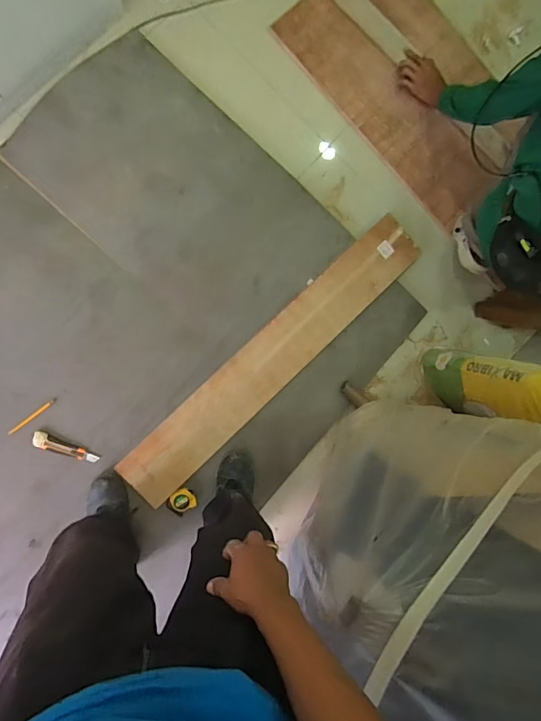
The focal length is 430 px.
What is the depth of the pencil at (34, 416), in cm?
120.2
